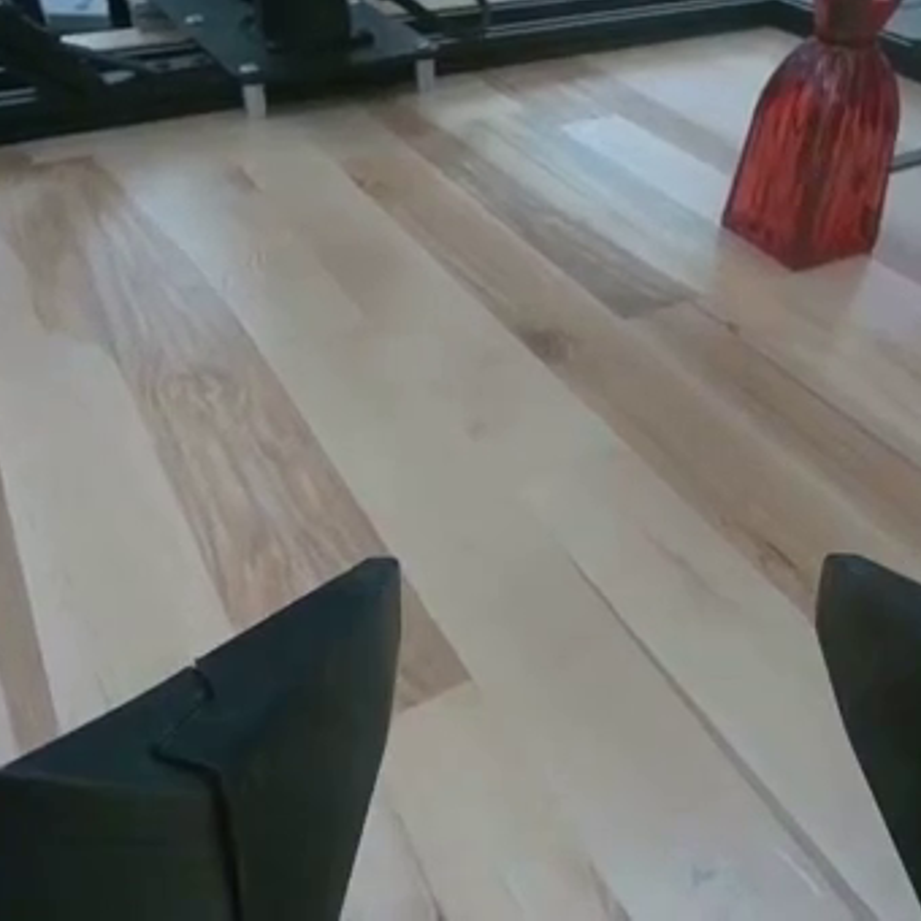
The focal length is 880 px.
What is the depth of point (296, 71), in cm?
49.0
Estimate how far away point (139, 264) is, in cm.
36.5
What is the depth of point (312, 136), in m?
0.47
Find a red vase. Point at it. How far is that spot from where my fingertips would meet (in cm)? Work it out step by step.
Where the fingertips would meet: pixel (614, 587), depth ≈ 10.9 cm
Red vase: pixel (824, 123), depth ≈ 35.8 cm
Forward = object depth − fingertip depth = 35.8 − 10.9 = 24.9 cm
Right of the fingertips ≈ 11.1 cm
Down from the fingertips ≈ -14.7 cm
Straight-line distance = √(forward² + right² + down²) = √(24.9² + 11.1² + (-14.7)²) = 31.0 cm
